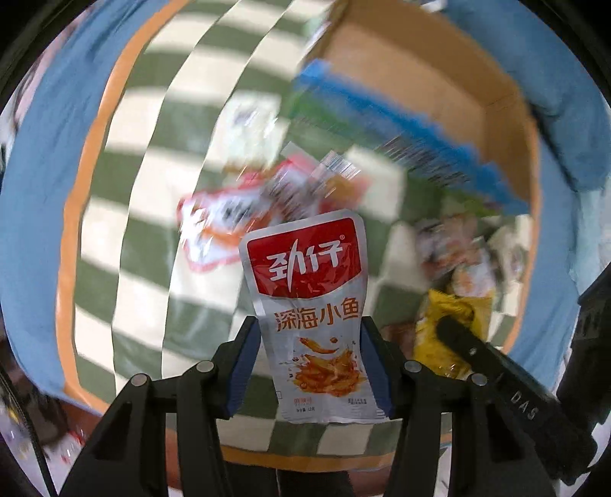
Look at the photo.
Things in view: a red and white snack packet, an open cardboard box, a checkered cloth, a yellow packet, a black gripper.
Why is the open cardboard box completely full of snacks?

It isn't full; the part of the inside that can be seen looks empty.

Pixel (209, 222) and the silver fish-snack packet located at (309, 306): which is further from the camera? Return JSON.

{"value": "pixel (209, 222)"}

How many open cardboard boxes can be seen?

There is one open cardboard box, near the top right.

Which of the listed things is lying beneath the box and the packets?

Cloth

